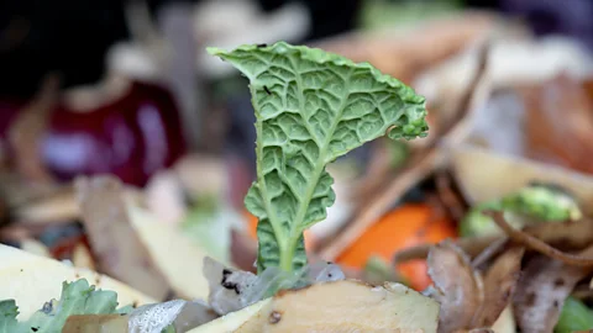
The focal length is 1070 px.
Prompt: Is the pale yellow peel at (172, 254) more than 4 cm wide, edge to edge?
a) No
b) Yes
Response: a)

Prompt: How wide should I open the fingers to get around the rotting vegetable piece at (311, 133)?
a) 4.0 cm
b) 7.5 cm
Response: b)

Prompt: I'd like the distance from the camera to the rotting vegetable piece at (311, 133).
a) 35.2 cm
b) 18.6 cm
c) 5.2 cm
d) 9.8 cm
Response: a)

